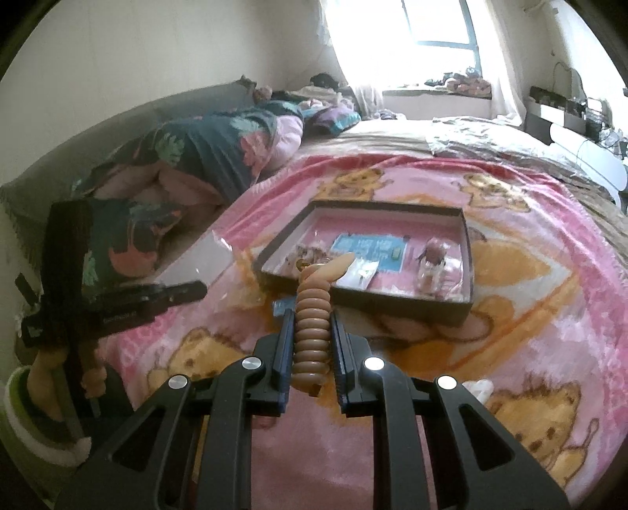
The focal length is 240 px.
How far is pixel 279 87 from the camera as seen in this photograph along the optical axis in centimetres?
229.2

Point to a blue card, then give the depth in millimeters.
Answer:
(369, 247), 381 millimeters

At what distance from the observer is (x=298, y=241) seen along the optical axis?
1.467 ft

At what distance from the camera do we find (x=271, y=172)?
835 millimetres

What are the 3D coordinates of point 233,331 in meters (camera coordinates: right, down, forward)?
(-0.105, 0.099, 0.302)

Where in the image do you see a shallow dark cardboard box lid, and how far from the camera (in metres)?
(467, 271), 0.270 metres

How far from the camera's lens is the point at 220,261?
0.776ft

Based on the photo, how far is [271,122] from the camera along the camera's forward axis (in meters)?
0.70

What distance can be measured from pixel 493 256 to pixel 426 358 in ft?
0.71

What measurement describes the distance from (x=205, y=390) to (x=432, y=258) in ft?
1.03

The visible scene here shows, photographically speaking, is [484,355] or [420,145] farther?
[420,145]

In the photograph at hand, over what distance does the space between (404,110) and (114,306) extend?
9.732ft

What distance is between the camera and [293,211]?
0.56 meters

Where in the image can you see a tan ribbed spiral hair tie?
[312,330]

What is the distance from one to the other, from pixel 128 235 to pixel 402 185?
0.69 meters

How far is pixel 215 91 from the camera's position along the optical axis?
5.011ft

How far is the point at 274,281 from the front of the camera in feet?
1.10

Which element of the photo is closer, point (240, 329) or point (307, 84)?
point (240, 329)

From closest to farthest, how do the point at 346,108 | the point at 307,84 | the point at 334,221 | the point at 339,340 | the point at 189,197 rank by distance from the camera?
the point at 339,340
the point at 334,221
the point at 189,197
the point at 346,108
the point at 307,84

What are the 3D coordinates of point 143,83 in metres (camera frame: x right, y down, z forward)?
(-1.202, -1.247, 1.055)
